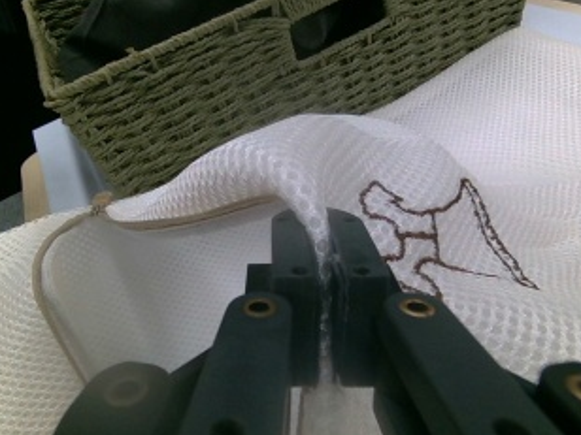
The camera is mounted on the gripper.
### Point [314, 14] farther than point [91, 313] by?
about 100 millimeters

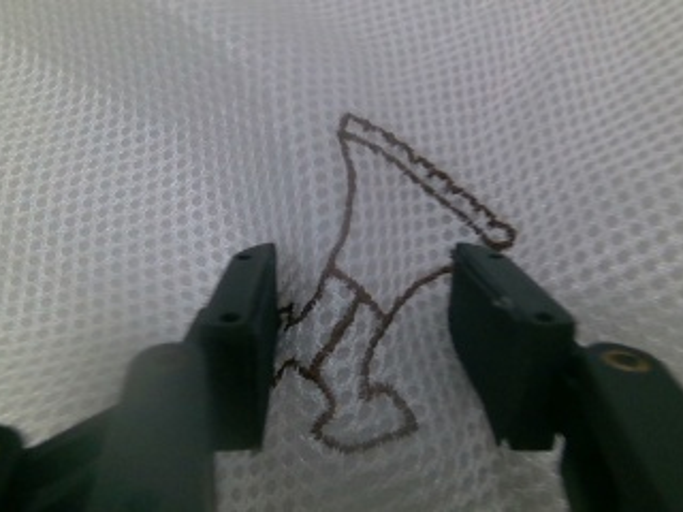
### Point [302, 103] farther than point [598, 289] by?
about 40 millimeters

